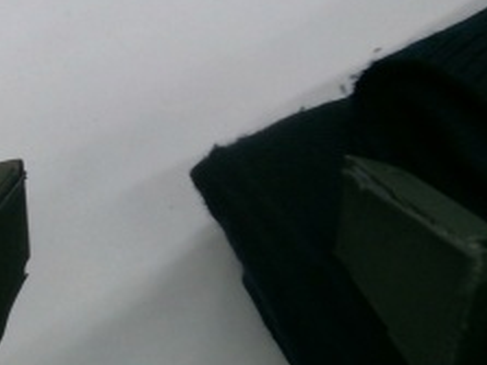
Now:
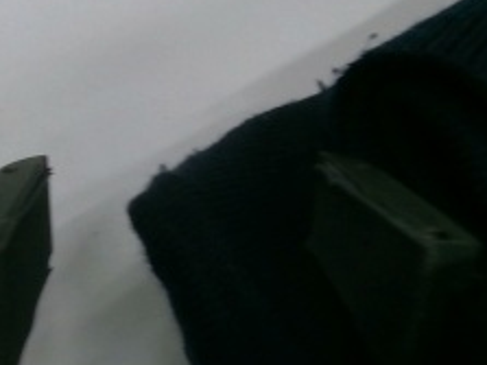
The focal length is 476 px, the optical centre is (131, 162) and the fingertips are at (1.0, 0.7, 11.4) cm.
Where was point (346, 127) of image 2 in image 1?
[366, 131]
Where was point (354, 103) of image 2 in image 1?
[370, 108]
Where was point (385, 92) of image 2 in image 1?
[394, 93]
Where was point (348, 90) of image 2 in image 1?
[363, 93]
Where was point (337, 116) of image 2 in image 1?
[357, 121]
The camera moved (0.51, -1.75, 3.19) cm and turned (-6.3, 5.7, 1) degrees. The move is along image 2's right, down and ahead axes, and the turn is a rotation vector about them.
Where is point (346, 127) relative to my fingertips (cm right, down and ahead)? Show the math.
Same point in image 1: (366, 131)
Lens distortion: small
With the camera's turn undone = (366, 131) rotated by (6.3, -5.7, -1) degrees = (311, 77)
Disparity in y = 77 − 127 = -50 px
Pixels from centre = 77 − 162 = -85 px
Depth = (focal length × move down − pixels from centre × move ahead) ÷ disparity = (476 × (-1.75) − (-85) × 3.19) ÷ (-50) = (-833 − (-271.15)) ÷ (-50) = -561.85 ÷ (-50) = 11.2 cm
Right of the camera = (x − centre x) × depth ÷ focal length = (346 − 131) × 11.2 ÷ 476 = 5.1 cm
Down from the camera = (y − centre y) × depth ÷ focal length = (127 − 162) × 11.2 ÷ 476 = -0.8 cm
From the fingertips = (right, down, depth) − fingertips = (5.1, -0.8, 11.2) − (1.0, 0.7, 11.4) = (4.1, -1.5, -0.2) cm
Would the fingertips close on that exact spot? maybe
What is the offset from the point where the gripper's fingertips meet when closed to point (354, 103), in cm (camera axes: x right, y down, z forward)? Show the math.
Same point in image 1: (370, 108)
Lens distortion: small
With the camera's turn undone = (370, 108) rotated by (6.3, -5.7, -1) degrees = (316, 54)
Disparity in y = 54 − 103 = -49 px
Pixels from centre = 54 − 162 = -108 px
Depth = (focal length × move down − pixels from centre × move ahead) ÷ disparity = (476 × (-1.75) − (-108) × 3.19) ÷ (-49) = (-833 − (-344.52)) ÷ (-49) = -488.48 ÷ (-49) = 10.0 cm
Right of the camera = (x − centre x) × depth ÷ focal length = (354 − 131) × 10.0 ÷ 476 = 4.7 cm
Down from the camera = (y − centre y) × depth ÷ focal length = (103 − 162) × 10.0 ÷ 476 = -1.2 cm
From the fingertips = (right, down, depth) − fingertips = (4.7, -1.2, 10.0) − (1.0, 0.7, 11.4) = (3.7, -1.9, -1.4) cm
Would the fingertips close on that exact spot? no
